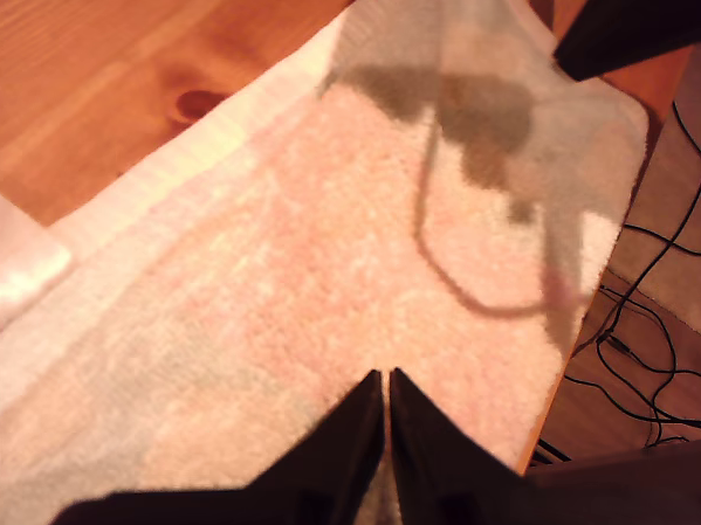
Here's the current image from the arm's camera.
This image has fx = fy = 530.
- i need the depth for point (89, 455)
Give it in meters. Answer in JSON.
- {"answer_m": 0.116}
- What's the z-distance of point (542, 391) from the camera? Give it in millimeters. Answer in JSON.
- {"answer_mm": 151}
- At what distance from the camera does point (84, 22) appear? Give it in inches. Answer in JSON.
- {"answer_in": 6.7}
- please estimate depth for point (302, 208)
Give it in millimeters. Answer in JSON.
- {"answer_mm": 155}
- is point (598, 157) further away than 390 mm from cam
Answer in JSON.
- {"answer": false}
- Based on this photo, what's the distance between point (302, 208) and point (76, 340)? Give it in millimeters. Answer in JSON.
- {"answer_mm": 67}
